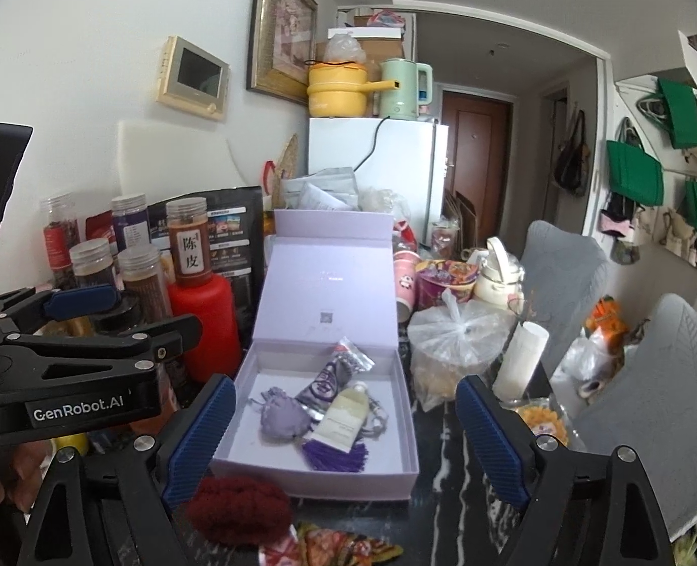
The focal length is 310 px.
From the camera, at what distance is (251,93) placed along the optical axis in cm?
77.0

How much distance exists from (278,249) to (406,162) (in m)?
0.69

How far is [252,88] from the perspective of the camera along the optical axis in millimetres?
733

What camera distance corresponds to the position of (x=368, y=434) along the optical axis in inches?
14.42

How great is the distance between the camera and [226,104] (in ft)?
2.21

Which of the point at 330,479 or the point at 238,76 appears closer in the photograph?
the point at 330,479

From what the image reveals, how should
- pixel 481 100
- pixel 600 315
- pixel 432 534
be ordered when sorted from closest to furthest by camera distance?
1. pixel 432 534
2. pixel 600 315
3. pixel 481 100

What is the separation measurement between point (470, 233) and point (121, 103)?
1.17 metres

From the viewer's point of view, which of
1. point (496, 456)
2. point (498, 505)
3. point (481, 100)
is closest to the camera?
point (496, 456)

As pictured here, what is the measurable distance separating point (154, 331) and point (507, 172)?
4.07 metres

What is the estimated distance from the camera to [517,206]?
3208 millimetres

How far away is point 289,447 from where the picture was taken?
1.125ft

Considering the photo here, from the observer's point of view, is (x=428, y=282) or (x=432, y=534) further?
(x=428, y=282)

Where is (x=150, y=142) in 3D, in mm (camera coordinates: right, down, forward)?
(-373, -269, 460)

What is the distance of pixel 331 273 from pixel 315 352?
0.14m

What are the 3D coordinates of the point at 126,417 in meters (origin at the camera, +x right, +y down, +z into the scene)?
(-0.073, 0.044, 0.077)

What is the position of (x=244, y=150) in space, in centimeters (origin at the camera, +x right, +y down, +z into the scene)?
(-29.8, -38.1, 80.5)

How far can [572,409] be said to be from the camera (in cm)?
125.5

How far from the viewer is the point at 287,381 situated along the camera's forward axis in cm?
45.2

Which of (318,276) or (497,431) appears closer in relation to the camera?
(497,431)

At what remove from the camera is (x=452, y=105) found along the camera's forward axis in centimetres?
327.7

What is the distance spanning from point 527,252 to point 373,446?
2.652 feet

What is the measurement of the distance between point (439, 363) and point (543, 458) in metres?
0.35
